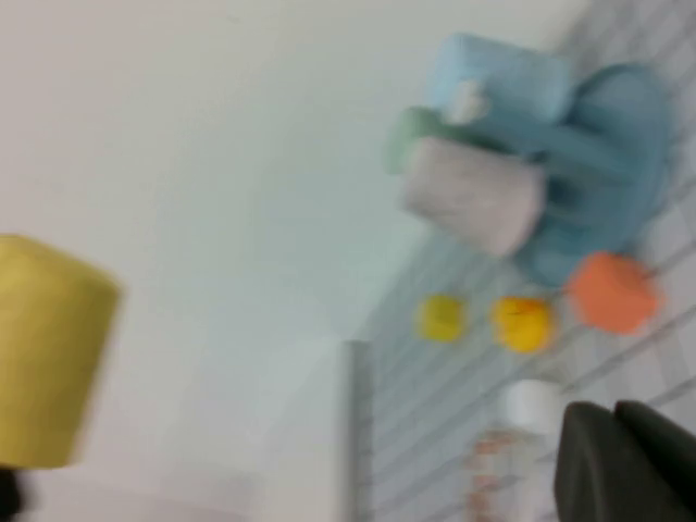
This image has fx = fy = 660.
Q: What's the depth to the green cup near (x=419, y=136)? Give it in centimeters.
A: Approximately 45.8 cm
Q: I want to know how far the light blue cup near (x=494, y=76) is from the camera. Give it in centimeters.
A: Approximately 41.0 cm
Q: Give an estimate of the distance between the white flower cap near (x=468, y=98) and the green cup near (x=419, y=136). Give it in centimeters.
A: Approximately 6.3 cm
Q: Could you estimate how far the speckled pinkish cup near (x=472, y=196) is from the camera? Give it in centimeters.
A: Approximately 43.2 cm
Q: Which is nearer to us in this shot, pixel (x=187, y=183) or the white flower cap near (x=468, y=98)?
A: The white flower cap near (x=468, y=98)
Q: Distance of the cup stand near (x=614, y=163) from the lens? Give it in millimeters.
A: Approximately 408 mm
